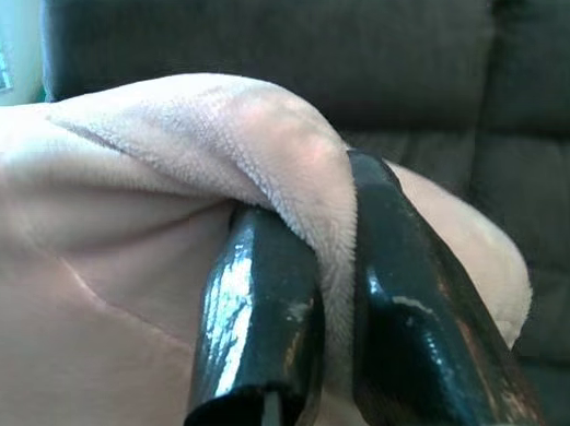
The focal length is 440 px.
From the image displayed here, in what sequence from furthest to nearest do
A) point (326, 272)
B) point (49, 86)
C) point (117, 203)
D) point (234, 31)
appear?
point (49, 86), point (234, 31), point (117, 203), point (326, 272)

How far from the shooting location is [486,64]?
61.7 centimetres

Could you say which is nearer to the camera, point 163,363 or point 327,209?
point 327,209

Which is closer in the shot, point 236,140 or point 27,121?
point 236,140

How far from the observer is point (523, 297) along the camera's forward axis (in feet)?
0.300

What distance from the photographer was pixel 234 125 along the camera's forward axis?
0.226 ft

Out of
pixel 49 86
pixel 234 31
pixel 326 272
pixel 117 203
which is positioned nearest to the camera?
pixel 326 272

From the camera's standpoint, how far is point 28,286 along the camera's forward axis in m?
0.091

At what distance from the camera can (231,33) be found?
2.032ft

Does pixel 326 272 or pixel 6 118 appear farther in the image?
pixel 6 118

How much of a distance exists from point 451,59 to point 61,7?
607mm

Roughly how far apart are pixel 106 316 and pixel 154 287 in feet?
0.041

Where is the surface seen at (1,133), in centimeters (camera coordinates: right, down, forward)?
(-6.6, -1.9, 9.8)

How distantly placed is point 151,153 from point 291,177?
0.028 m

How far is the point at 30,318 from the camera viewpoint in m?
0.091

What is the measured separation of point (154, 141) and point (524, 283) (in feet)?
0.254

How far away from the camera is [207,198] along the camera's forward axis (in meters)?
0.078

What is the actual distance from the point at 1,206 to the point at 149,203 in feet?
0.118

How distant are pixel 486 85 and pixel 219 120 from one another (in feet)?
2.126

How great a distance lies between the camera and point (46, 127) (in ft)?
0.301

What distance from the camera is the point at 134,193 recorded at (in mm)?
84

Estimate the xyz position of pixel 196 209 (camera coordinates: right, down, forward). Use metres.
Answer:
(-0.017, -0.001, 0.083)

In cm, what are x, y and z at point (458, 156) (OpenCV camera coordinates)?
(25.2, -8.3, 65.2)
